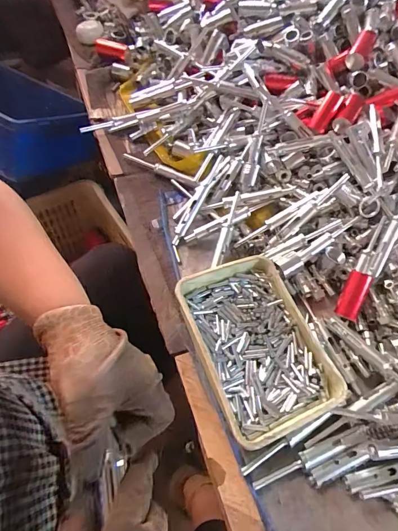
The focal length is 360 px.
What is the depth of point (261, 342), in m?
0.407
